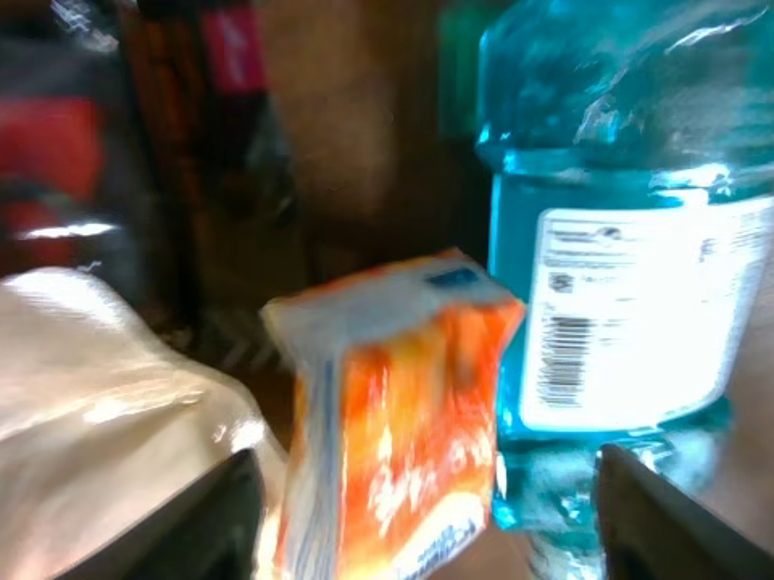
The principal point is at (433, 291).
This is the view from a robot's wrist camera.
**Question:** Determine the 3D coordinates of the white label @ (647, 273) in the camera frame, defined as x forward, y left, z up, and express them in inches.
**Answer:** 4.6, -1.9, 0.2

**Question:** Please determine the vector pointing from the gripper's fingertips to the orange-and-yellow packet, with components in inches along the camera axes (x forward, y left, z up).
**Answer:** 0.0, 0.2, 1.0

**Question:** Could you estimate how far the blue bottle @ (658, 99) is from the gripper's fingertips in each direction? Please give signed x, y, z in inches, where the axes are x forward, y left, z up.
**Answer:** 0.3, -1.8, 2.8

